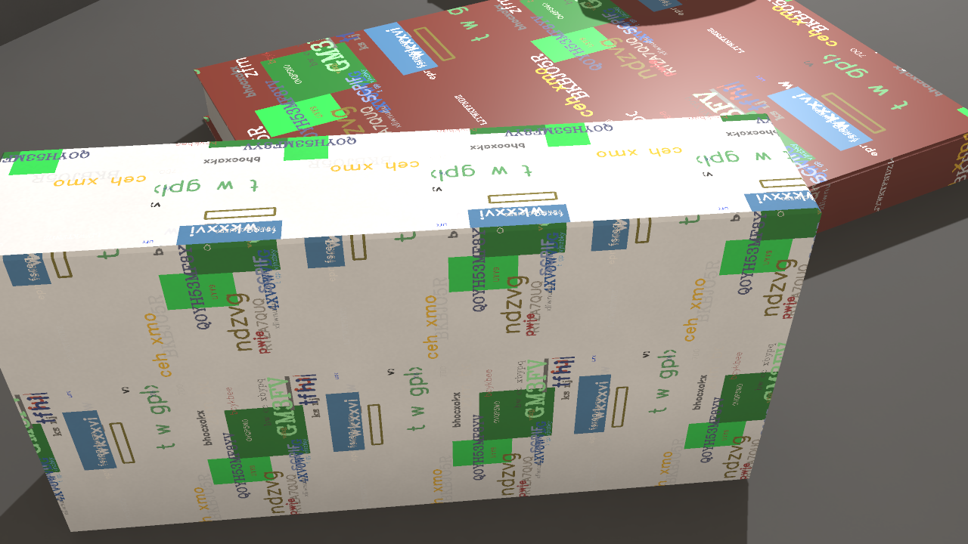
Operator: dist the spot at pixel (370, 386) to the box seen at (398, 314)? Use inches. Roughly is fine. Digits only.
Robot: 1
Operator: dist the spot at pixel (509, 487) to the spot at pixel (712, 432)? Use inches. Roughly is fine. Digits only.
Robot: 2
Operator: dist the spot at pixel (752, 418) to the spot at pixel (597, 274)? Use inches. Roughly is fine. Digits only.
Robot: 3
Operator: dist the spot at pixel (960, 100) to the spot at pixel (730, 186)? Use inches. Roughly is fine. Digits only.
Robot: 10
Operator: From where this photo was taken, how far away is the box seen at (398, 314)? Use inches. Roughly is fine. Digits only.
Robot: 9
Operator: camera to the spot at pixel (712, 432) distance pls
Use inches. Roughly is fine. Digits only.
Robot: 10
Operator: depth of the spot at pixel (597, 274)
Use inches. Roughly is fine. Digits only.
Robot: 9
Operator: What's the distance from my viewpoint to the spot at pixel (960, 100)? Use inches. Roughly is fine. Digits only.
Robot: 17
